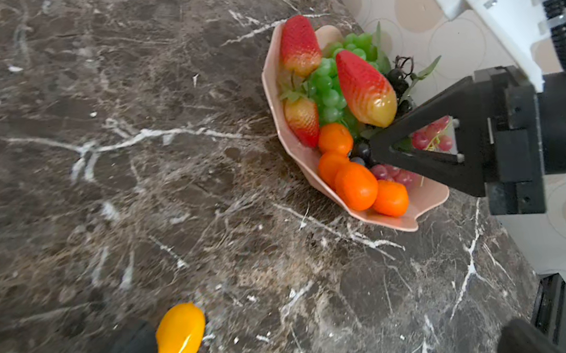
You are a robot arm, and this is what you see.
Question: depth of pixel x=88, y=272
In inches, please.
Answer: Maybe 9.5 in.

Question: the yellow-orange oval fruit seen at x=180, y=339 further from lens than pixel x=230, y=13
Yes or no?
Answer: No.

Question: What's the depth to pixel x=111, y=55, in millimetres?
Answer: The depth is 323 mm.

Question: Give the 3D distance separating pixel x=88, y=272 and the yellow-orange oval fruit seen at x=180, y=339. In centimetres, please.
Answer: Looks like 7.0 cm.

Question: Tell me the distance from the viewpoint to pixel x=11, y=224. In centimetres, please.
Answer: Roughly 23.3 cm.

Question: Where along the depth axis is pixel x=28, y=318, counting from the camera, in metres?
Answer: About 0.218 m from the camera.

